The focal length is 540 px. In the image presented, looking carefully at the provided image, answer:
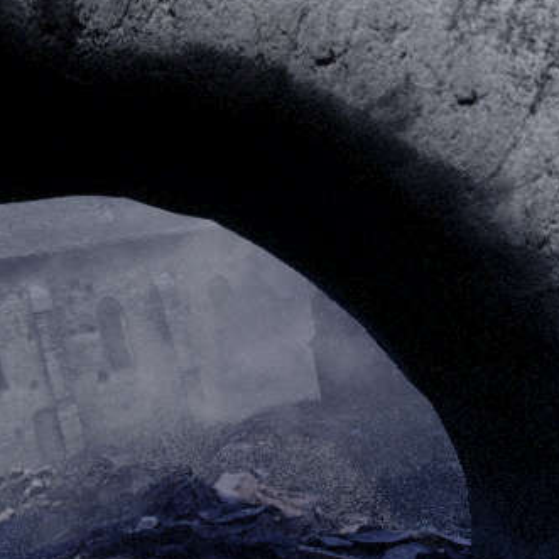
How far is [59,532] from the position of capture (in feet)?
23.7

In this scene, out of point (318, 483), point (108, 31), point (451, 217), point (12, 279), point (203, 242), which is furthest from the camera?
point (203, 242)

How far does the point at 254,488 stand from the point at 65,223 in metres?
15.2

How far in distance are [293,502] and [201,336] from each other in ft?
44.9

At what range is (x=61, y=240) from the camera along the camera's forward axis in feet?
60.8

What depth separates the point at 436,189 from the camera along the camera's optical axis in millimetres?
1161

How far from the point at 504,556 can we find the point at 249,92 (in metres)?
1.57

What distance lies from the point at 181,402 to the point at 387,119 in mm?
18624

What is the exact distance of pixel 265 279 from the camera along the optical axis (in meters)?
21.4

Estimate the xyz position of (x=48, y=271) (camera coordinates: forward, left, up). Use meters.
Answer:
(18.16, 8.13, 0.25)

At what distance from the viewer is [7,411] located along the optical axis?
652 inches

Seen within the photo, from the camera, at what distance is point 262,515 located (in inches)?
232

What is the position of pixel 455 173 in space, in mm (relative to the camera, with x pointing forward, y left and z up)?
(1137, -321, 188)

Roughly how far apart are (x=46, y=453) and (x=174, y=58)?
1865 centimetres

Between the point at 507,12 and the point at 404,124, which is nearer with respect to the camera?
the point at 404,124

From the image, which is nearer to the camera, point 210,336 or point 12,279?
point 12,279

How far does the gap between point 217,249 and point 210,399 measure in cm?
575

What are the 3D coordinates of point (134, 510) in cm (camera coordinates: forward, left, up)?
(737, 216, -345)

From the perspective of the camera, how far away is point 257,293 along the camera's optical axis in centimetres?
2131

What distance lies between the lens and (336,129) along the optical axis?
3.74 feet

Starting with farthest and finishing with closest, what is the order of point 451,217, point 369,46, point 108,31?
point 451,217 > point 369,46 > point 108,31

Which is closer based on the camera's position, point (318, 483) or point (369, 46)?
point (369, 46)

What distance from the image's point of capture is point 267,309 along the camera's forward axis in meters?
21.2
